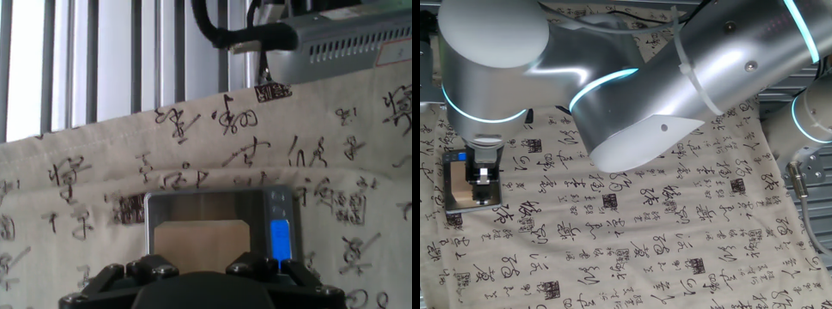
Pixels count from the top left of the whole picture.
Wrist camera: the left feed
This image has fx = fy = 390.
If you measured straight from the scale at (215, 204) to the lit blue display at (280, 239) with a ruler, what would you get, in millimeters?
61 millimeters.
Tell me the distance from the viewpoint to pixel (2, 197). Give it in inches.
12.2 inches.
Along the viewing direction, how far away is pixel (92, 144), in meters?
0.339 meters.
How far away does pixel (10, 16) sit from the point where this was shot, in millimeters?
352 millimeters.
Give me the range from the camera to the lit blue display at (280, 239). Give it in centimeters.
32.6 centimeters.
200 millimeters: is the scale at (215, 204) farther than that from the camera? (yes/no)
Yes.
